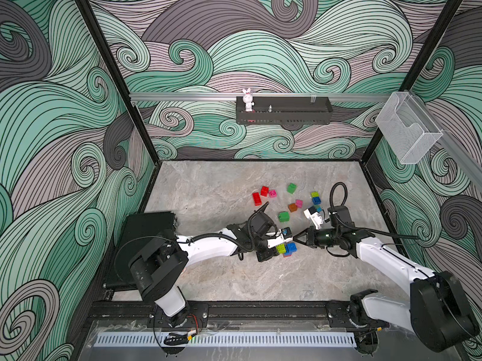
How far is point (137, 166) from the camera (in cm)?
108.6
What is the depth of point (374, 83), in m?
0.94
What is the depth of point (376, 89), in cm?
96.3
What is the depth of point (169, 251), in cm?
49.6
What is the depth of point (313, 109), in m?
0.97
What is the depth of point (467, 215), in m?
0.69
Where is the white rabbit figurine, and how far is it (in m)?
(247, 97), 0.906 m
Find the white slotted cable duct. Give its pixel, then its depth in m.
(103, 339), 0.711 m
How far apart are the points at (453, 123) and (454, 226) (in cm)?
34.8
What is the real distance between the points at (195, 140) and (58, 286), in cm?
80.2
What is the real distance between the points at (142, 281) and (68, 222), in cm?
42.9
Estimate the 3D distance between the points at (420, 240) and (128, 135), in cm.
133.0
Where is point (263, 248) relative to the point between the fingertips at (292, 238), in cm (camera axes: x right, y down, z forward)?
-11.8, 0.7, -9.1
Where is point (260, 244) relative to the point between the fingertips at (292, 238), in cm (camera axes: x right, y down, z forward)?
-12.6, -0.9, -10.1
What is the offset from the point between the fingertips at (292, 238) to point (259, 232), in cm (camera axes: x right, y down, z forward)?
-13.2, -5.6, -14.0
